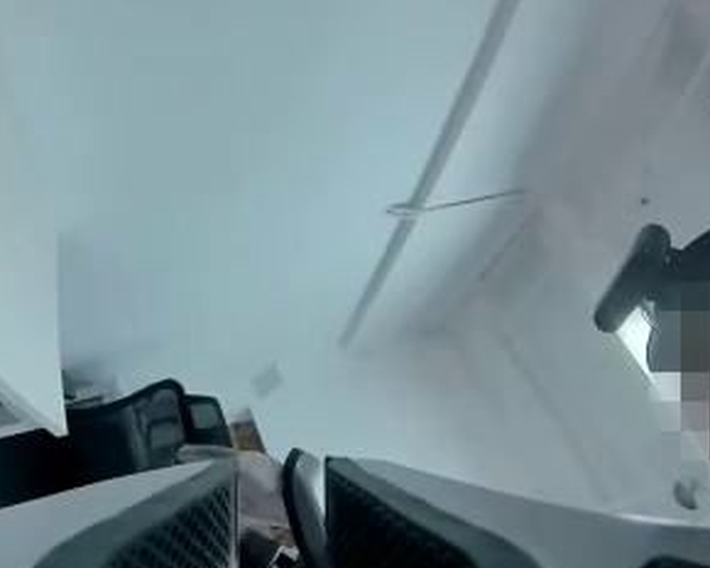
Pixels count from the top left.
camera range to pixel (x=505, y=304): 274 cm
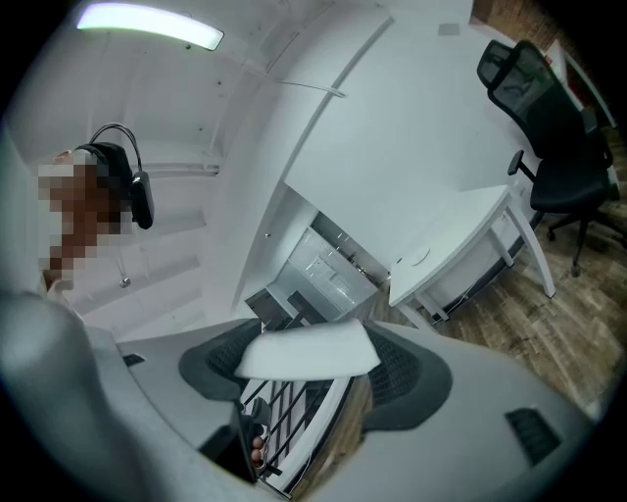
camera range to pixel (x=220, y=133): 169 cm
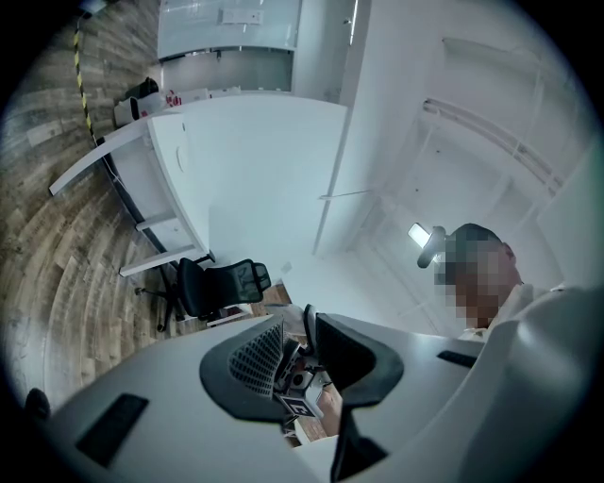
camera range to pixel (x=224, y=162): 107 cm
